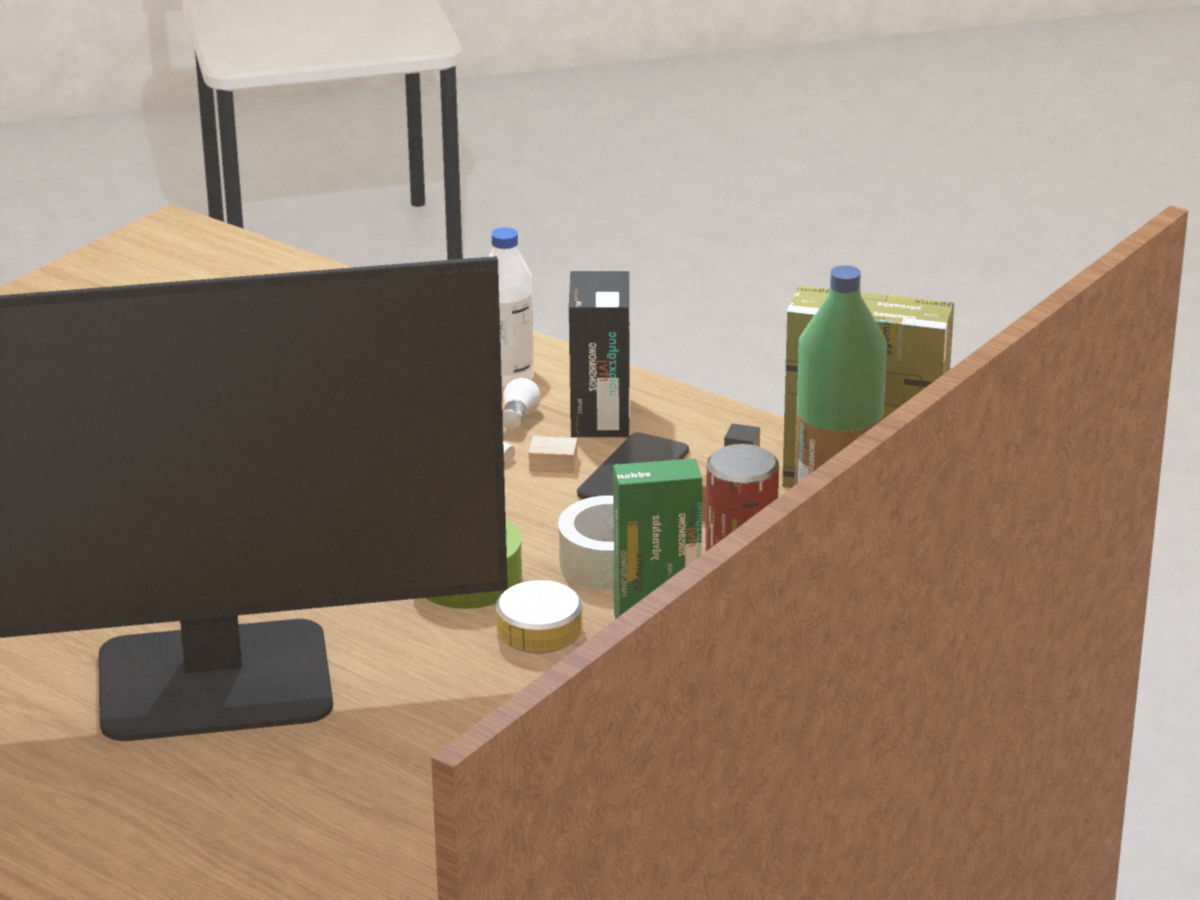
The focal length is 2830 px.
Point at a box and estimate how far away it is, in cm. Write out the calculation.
Pixel: (653, 526)
Edges: (613, 538), (701, 538)
Size in the image = 701 - 613 = 88 px
Actual size: about 8.7 cm
Depth = focal length * actual size / size in the image = 2830 * 8.7 / 88 = 279.8 cm
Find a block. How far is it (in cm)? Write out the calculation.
Pixel: (553, 454)
Edges: (529, 453), (576, 455)
Size in the image = sqrt((576 - 529)^2 + (455 - 453)^2) = 47 px
Actual size: about 5.1 cm
Depth = focal length * actual size / size in the image = 2830 * 5.1 / 47 = 307.1 cm
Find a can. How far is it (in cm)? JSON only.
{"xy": [738, 488], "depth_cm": 284.6}
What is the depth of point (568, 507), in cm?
291.5
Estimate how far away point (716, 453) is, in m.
2.885
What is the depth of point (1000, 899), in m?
2.897
